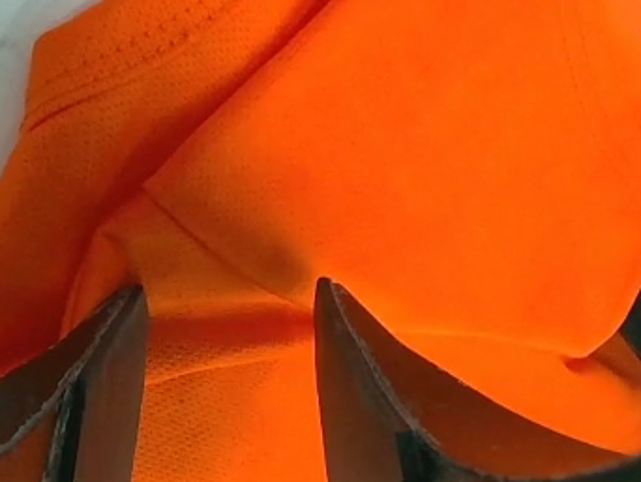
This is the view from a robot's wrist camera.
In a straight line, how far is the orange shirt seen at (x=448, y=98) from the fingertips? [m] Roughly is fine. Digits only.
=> 0.08
